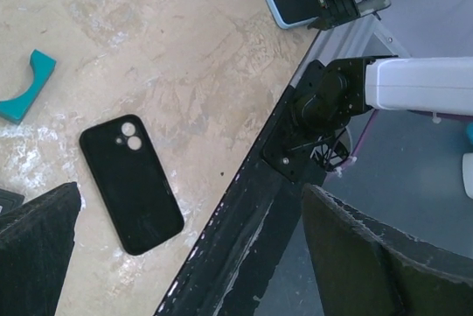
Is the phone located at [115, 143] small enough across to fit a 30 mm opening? No.
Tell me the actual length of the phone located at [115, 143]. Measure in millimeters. 151
